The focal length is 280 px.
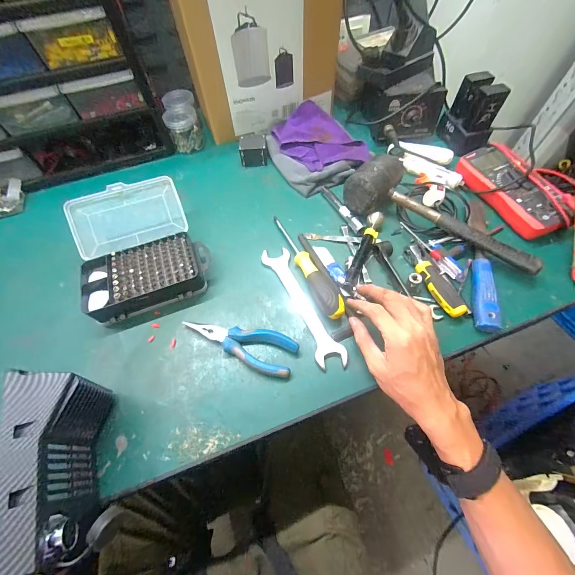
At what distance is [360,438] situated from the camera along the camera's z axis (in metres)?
0.986

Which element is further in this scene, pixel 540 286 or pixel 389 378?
pixel 540 286

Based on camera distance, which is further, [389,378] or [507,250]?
[507,250]

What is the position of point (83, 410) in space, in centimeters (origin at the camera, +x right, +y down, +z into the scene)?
(-21.3, 12.9, 29.1)

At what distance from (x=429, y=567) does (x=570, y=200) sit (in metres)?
1.020

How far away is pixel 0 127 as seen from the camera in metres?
0.465

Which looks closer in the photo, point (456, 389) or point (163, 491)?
point (163, 491)

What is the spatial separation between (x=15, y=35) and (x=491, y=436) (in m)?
1.264

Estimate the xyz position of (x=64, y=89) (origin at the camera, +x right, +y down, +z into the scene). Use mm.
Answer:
(-357, -317, 446)

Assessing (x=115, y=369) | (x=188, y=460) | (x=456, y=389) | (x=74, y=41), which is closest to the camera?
(x=188, y=460)

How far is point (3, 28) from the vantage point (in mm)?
375

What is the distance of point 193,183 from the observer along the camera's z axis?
0.527 metres

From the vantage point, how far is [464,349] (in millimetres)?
362

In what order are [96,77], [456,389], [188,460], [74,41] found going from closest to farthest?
[188,460] < [74,41] < [96,77] < [456,389]

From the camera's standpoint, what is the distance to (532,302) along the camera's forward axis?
15.15 inches

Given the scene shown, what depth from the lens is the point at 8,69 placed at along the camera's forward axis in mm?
412

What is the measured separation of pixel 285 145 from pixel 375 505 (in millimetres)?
1083

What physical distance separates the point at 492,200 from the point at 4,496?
677mm

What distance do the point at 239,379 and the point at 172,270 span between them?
6.94 inches

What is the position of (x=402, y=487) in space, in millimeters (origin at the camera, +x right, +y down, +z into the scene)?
(377, 654, 912)

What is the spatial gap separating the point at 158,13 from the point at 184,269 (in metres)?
0.515

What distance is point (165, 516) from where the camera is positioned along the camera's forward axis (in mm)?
542

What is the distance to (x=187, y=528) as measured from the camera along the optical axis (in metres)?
0.550
